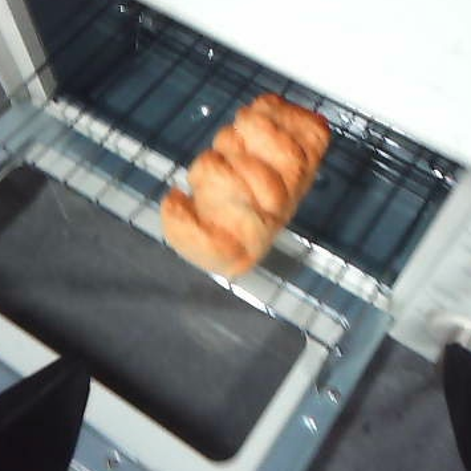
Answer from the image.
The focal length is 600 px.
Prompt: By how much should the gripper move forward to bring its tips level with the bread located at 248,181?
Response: Still 17.8 cm.

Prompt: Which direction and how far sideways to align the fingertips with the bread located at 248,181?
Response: Probably 0.9 cm left.

